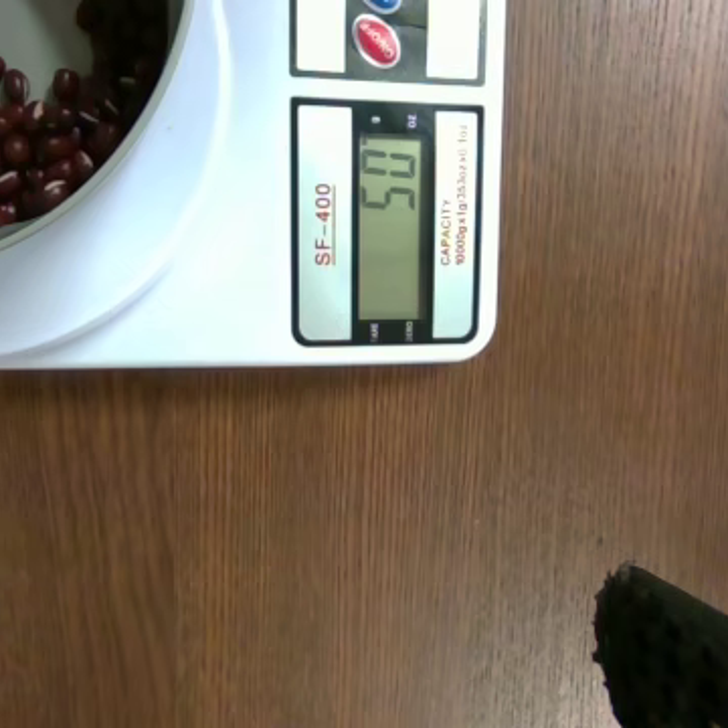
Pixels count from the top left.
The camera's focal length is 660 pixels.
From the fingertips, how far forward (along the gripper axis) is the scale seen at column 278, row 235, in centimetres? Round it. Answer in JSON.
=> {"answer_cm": 11}
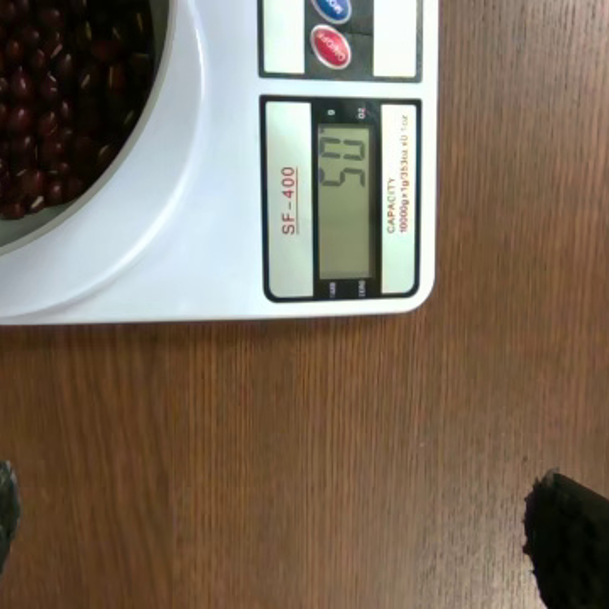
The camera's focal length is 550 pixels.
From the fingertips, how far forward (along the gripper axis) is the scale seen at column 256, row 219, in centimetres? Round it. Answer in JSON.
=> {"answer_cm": 11}
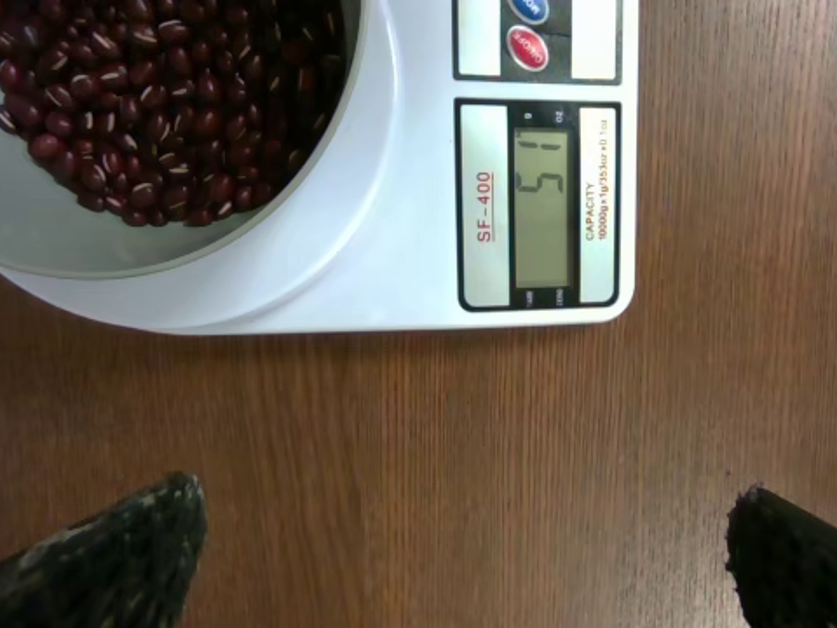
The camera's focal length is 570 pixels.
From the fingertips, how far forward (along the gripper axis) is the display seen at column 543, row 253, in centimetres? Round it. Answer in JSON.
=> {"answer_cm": 11}
